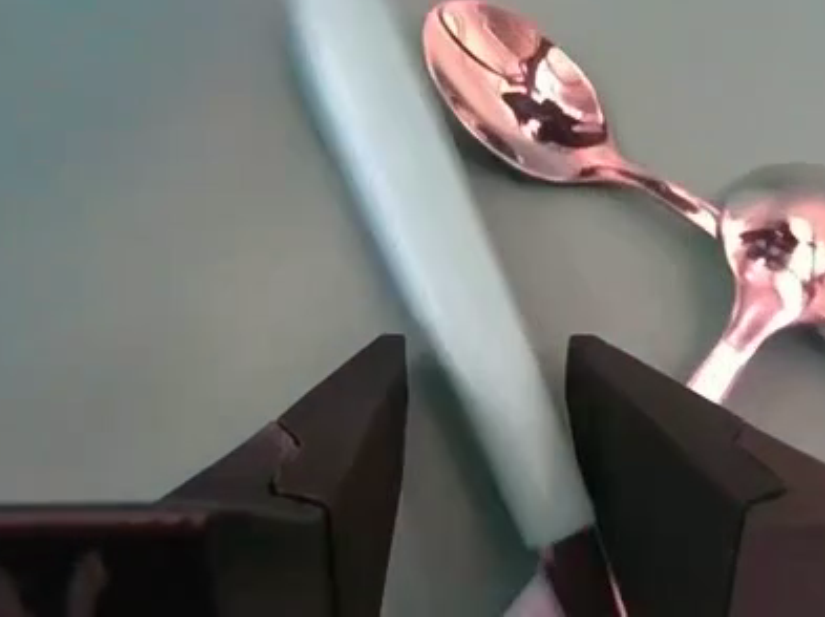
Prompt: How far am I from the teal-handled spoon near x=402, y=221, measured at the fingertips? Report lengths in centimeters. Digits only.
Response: 2.7

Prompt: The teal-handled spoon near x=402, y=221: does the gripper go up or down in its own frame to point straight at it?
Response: up

